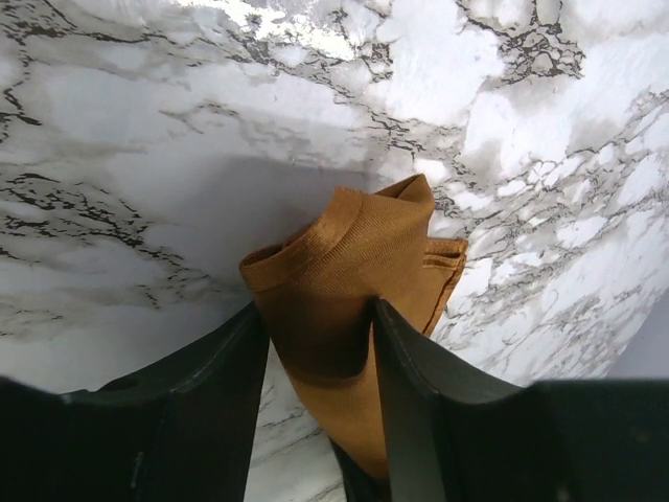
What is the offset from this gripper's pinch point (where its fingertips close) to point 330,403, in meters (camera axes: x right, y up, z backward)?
(0.004, -0.037, -0.006)

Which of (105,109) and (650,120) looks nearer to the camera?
(105,109)

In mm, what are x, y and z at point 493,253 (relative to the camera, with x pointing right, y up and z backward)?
(91, 1, -236)

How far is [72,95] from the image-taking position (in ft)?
0.290

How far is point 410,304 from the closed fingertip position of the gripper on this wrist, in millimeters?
53

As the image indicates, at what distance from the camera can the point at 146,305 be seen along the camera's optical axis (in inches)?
4.89

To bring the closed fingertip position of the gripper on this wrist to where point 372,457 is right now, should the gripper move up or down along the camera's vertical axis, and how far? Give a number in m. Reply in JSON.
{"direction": "down", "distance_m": 0.069}

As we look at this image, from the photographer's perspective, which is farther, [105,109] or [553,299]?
[553,299]

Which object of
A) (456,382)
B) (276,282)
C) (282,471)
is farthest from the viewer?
(282,471)

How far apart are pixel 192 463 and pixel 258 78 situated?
0.304 ft

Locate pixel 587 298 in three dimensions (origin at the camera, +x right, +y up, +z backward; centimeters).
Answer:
(24.4, -4.1, -39.5)

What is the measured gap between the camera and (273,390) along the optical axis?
0.182 metres

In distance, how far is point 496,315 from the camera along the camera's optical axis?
0.928ft

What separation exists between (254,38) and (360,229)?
0.192ft

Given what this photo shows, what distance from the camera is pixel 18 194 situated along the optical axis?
0.091m

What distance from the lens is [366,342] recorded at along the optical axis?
0.489 ft

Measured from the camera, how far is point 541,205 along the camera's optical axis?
0.241 metres

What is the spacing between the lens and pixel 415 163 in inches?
6.34

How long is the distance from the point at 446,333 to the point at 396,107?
0.515 ft

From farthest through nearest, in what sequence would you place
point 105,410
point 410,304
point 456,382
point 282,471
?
point 282,471
point 410,304
point 456,382
point 105,410

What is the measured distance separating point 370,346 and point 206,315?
0.198 ft

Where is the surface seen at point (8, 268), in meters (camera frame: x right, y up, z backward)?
(-0.079, -0.003, -0.098)

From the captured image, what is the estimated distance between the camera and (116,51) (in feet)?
0.291

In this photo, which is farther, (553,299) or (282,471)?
(553,299)

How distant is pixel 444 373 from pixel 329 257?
52 mm

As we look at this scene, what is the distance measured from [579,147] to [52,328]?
0.860ft

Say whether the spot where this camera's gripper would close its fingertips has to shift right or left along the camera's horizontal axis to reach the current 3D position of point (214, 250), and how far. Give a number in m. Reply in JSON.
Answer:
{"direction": "left", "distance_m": 0.032}
